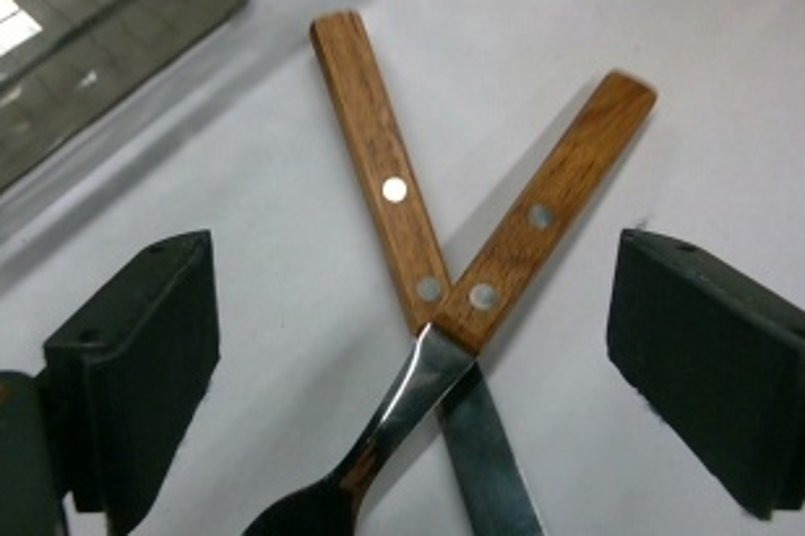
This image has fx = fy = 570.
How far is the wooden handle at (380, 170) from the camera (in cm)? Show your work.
Physical size ≈ 1.3 cm
Edges: (360, 177), (407, 162)
Size in pixels = √((407 - 360)² + (177 - 162)²) = 49 px
Depth = focal length · physical size / size in pixels = 570 · 1.3 / 49 = 15.1 cm
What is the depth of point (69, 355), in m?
0.06
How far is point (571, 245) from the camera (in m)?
0.15
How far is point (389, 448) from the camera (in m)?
0.12
